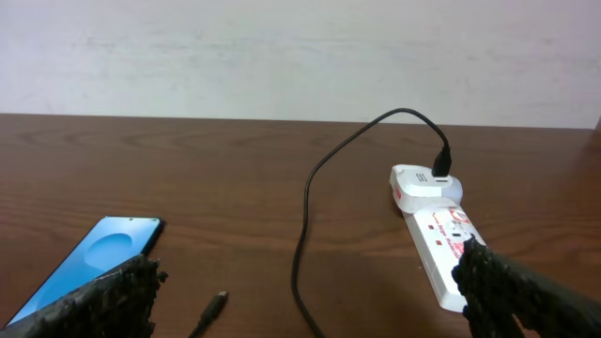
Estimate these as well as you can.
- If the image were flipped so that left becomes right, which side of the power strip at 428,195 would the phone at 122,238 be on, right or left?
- right
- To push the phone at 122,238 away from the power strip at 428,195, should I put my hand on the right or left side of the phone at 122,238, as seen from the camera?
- right
